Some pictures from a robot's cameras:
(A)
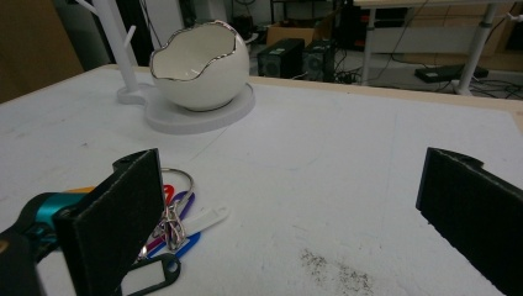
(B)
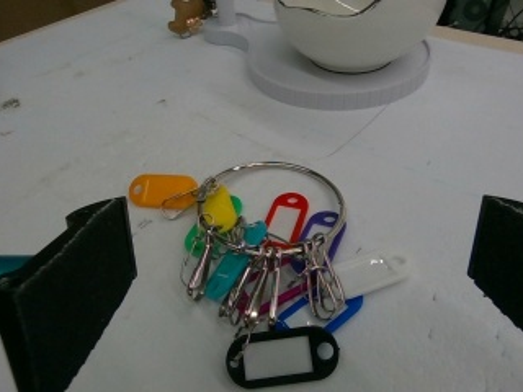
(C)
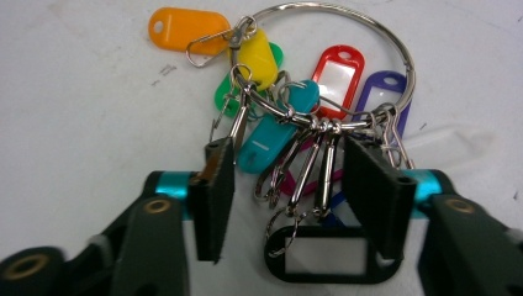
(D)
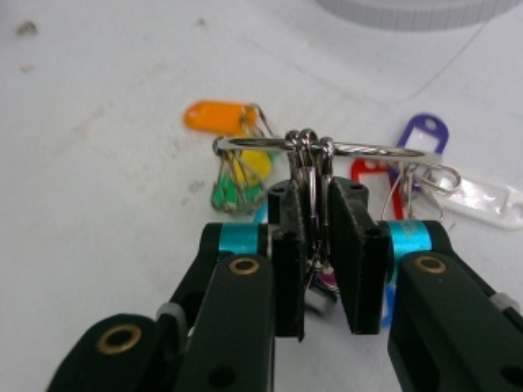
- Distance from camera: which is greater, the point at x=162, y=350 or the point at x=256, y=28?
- It's the point at x=256, y=28.
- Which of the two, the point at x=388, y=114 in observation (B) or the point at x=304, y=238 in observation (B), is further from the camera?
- The point at x=388, y=114 in observation (B) is deeper.
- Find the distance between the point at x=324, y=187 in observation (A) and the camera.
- It's about 9.8 inches away.
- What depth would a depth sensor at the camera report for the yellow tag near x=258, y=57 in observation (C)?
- About 5.1 inches.
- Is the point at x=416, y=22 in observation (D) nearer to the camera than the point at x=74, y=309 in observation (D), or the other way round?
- That would be the point at x=74, y=309 in observation (D).
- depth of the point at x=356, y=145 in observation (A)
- I'd say 11.8 inches.
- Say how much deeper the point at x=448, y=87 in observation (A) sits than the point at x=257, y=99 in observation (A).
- 55.0 inches, approximately.
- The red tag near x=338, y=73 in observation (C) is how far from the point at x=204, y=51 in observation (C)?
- Roughly 2.8 inches.
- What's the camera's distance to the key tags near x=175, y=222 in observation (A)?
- Its depth is about 8.5 inches.
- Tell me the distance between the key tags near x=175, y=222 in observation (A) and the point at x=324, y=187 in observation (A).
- It's about 5.3 inches.
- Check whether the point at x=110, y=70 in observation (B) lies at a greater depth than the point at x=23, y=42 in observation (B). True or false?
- false
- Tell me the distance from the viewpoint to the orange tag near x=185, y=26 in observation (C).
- About 5.5 inches.
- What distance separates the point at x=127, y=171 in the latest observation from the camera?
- 8.1 inches.
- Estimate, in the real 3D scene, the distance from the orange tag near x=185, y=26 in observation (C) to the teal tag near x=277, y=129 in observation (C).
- Just about 3.1 inches.
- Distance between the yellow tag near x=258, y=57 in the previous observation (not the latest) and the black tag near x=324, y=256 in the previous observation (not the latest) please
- ~3.6 inches
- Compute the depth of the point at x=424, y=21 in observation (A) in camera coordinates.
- Roughly 82.0 inches from the viewpoint.
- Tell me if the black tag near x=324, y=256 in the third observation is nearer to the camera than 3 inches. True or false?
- false
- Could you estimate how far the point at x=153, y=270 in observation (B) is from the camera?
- 7.6 inches from the camera.
